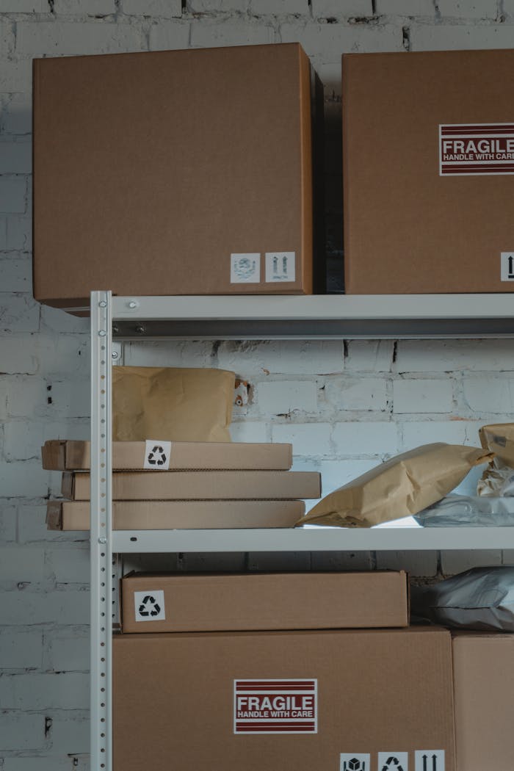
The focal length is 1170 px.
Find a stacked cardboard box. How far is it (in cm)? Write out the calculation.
Pixel: (174, 172)
Opposite edges: (35, 198), (315, 147)
Apparent span = √((315 - 35)² + (198 - 147)²) = 285 px
Actual span ≈ 47.6 cm
Depth = focal length × actual span / apparent span = 1170 × 47.6 / 285 = 195.4 cm
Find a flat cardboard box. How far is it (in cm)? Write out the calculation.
Pixel: (264, 601)
Opposite edges: (123, 603), (405, 598)
Apparent span = √((405 - 123)² + (603 - 598)²) = 282 px
Actual span ≈ 47.9 cm
Depth = focal length × actual span / apparent span = 1170 × 47.9 / 282 = 198.7 cm
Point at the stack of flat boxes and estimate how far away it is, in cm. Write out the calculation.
Pixel: (185, 487)
Opposite edges: (44, 465), (319, 487)
Apparent span = √((319 - 44)² + (487 - 465)²) = 276 px
Actual span ≈ 47.1 cm
Depth = focal length × actual span / apparent span = 1170 × 47.1 / 276 = 199.7 cm
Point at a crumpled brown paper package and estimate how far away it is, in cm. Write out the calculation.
Pixel: (397, 487)
Opposite edges: (297, 523), (486, 451)
Apparent span = √((486 - 297)² + (523 - 451)²) = 202 px
Actual span ≈ 34.4 cm
Depth = focal length × actual span / apparent span = 1170 × 34.4 / 202 = 199.2 cm
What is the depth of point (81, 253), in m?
1.963
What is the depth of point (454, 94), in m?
1.966
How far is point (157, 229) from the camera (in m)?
1.950
